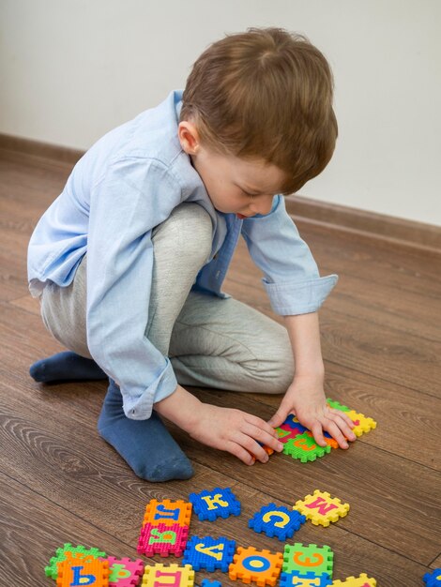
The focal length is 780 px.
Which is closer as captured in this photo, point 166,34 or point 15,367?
point 15,367

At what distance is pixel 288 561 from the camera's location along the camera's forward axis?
0.87 metres

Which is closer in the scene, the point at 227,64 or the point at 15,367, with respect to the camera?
the point at 227,64

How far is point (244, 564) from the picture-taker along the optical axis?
2.84 ft

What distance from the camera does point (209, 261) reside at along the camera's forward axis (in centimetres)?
119

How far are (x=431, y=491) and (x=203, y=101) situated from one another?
1.89 feet

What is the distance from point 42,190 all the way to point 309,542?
1669 mm

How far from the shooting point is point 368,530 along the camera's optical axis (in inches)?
37.0

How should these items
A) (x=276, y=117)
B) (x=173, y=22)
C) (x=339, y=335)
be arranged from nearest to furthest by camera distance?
(x=276, y=117)
(x=339, y=335)
(x=173, y=22)

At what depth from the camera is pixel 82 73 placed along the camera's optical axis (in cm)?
246

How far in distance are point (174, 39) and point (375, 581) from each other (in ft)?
5.60

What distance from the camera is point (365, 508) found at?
3.22ft

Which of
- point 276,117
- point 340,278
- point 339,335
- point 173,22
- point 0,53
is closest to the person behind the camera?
point 276,117

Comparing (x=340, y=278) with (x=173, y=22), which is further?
(x=173, y=22)

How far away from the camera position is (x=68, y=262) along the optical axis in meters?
1.10

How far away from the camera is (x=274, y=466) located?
1064 millimetres

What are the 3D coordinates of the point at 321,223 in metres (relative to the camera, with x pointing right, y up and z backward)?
(0.26, 0.18, -2.03)

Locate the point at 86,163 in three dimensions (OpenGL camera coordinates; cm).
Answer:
(-19, 18, -108)

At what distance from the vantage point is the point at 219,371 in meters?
1.25

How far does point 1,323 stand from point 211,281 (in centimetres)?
45

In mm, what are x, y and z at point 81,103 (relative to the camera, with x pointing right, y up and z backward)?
(-447, 609, -2496)

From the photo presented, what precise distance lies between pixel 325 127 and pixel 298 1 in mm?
1113

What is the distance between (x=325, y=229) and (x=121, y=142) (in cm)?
107
